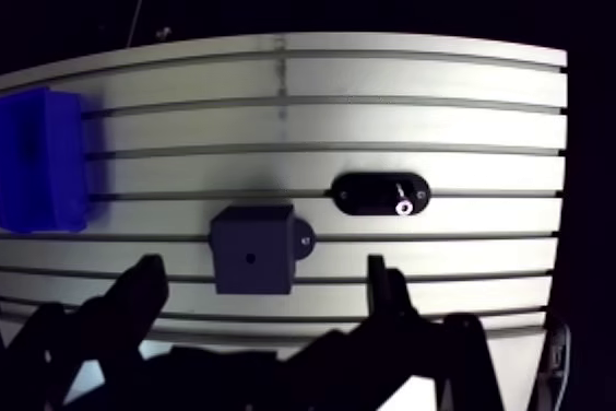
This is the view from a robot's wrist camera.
direction to move the blue plastic bin seen at (33, 117) to reach the dark navy cube block seen at (252, 230), left or right: right
Considering only the image's vertical axis, the way the dark navy cube block seen at (252, 230) lies from the blue plastic bin seen at (33, 117) is down.
